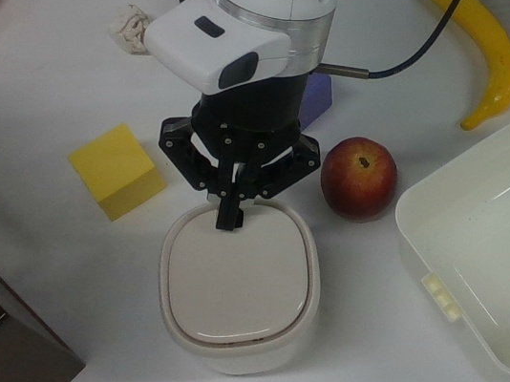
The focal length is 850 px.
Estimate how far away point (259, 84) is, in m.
0.591
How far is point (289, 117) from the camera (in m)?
0.625
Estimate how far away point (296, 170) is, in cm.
67.6
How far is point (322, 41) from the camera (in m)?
0.591
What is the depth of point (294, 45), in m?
0.569
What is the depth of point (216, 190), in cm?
68.1
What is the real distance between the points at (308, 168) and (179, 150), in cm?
10.1
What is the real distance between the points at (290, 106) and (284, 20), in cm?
8.4
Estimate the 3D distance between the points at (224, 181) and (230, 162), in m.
0.025
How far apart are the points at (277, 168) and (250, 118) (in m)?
0.098
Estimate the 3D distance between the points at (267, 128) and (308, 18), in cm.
9.8
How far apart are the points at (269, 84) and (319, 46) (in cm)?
4.4
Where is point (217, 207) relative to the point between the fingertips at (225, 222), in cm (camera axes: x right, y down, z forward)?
-0.4, -1.4, -2.0
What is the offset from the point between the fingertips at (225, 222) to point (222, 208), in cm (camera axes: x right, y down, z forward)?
0.1, -1.4, -2.5
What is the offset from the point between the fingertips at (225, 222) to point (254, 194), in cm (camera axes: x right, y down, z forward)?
2.8, -2.6, -2.6
